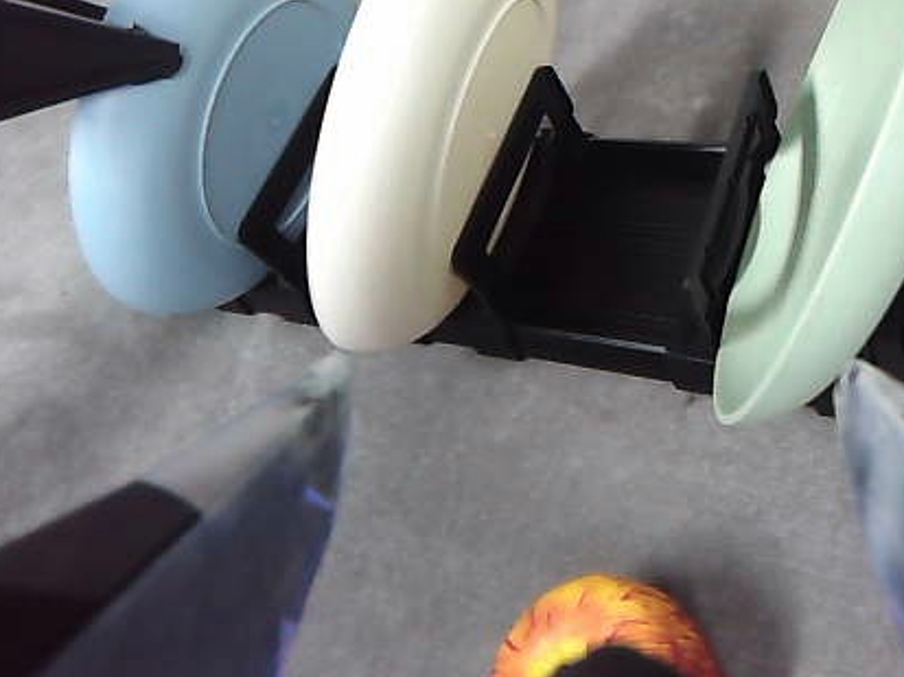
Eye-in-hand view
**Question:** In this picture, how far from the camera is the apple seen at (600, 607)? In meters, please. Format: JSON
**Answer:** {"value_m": 0.304}

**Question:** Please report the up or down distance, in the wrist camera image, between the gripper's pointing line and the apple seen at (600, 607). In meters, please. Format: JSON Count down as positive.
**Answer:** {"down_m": 0.154}

